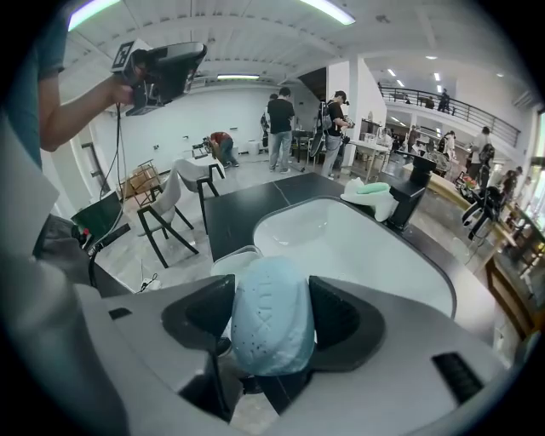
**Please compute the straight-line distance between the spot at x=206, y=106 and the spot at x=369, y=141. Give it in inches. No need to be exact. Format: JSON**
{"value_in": 191}

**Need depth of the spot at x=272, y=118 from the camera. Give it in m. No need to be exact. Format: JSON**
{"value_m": 2.07}

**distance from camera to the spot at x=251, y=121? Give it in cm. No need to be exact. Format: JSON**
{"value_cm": 423}

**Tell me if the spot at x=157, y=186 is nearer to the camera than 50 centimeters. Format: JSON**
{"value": false}

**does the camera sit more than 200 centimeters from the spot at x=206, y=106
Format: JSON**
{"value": true}

